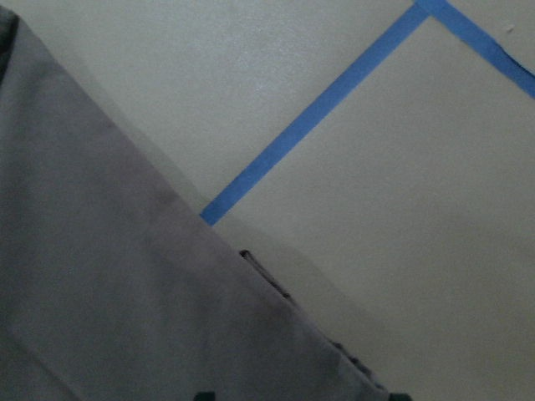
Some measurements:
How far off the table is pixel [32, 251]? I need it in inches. Roughly 0.0 inches
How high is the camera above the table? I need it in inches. Roughly 7.4 inches
